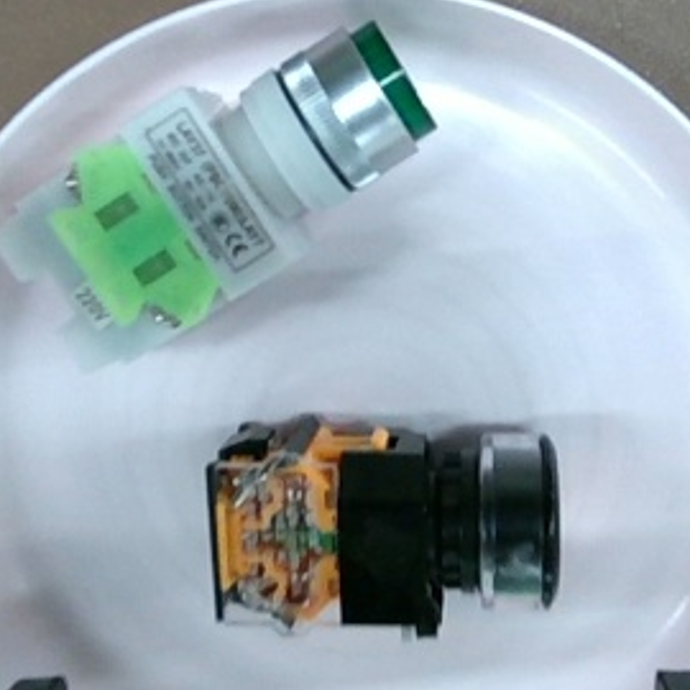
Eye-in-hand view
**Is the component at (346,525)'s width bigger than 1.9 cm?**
Yes

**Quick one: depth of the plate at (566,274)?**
Its depth is about 20.6 cm.

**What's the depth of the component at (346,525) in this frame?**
That's 18.7 cm.

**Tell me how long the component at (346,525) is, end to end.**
About 6.6 cm, I think.

